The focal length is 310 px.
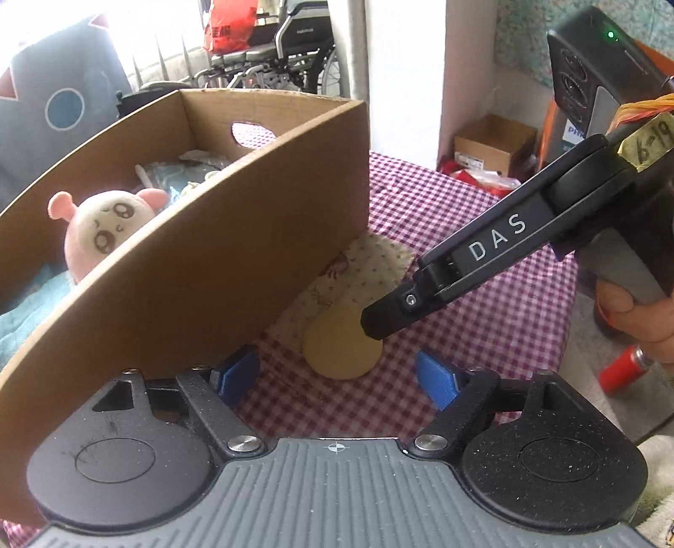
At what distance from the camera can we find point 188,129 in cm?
34.9

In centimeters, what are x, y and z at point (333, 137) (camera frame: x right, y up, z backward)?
(-0.3, 8.7, -18.3)

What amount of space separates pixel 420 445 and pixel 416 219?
25.0 cm

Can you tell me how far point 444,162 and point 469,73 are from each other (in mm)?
338

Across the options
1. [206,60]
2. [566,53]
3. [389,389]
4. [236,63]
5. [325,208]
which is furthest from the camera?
[206,60]

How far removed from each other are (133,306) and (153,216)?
16.2 centimetres

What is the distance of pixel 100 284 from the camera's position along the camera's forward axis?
102mm

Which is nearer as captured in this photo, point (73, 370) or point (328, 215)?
point (73, 370)

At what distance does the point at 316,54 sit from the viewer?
1010 mm

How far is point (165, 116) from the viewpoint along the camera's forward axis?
1.028 ft

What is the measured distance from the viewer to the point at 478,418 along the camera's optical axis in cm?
7.2

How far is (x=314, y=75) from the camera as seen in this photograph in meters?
1.058

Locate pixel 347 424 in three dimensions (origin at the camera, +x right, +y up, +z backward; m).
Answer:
(0.005, -0.085, -0.171)

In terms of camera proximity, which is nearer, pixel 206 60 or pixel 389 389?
pixel 389 389

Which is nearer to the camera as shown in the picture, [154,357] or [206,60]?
[154,357]

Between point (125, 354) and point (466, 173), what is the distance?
1.026 meters

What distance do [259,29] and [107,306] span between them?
159.0 cm

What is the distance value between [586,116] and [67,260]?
0.374 m

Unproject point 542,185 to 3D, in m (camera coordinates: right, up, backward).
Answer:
(0.062, 0.028, -0.079)

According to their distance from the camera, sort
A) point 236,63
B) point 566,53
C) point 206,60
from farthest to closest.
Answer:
point 206,60, point 236,63, point 566,53

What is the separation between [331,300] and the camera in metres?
0.231

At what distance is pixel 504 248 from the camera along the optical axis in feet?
0.308

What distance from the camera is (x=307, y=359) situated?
0.198 meters
